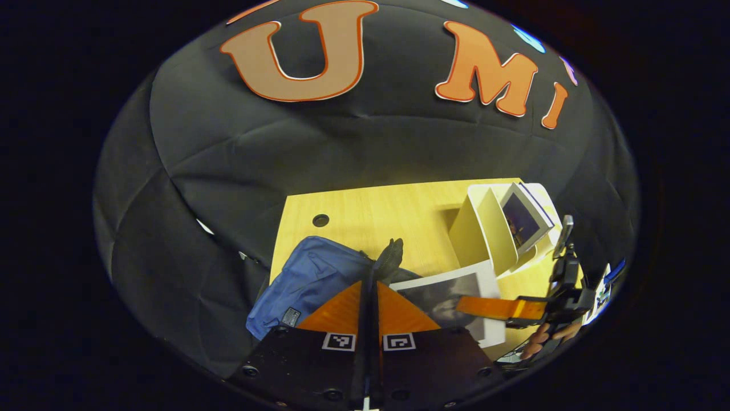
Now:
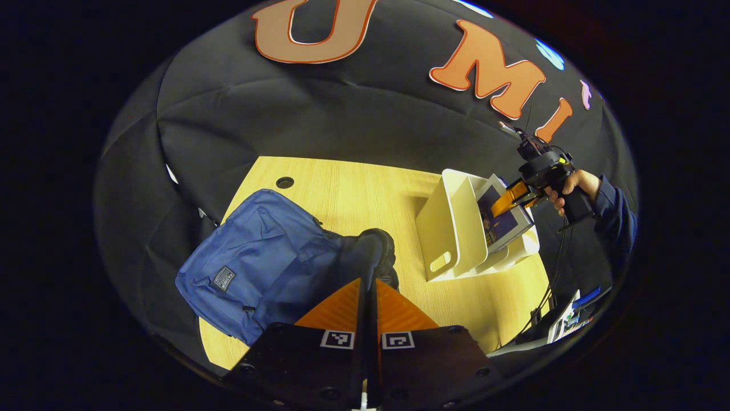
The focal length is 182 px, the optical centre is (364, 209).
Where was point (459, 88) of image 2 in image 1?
[466, 99]
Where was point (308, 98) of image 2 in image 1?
[323, 136]
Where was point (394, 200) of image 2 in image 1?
[425, 217]
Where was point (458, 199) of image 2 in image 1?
[484, 209]
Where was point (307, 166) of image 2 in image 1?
[337, 199]
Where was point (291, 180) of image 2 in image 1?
[326, 217]
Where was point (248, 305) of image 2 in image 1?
hidden
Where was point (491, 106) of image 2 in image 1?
[498, 109]
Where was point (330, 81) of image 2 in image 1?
[341, 116]
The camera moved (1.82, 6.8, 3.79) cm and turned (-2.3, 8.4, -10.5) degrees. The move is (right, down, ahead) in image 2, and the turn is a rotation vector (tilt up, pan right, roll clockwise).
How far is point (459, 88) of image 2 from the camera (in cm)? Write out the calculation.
Match in image 1: (466, 99)
Lens distortion: too large to triangulate
Depth by eye ~ 31.9 cm
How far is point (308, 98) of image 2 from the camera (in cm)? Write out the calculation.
Match in image 1: (323, 136)
Lens distortion: too large to triangulate
Depth by eye ~ 37.2 cm
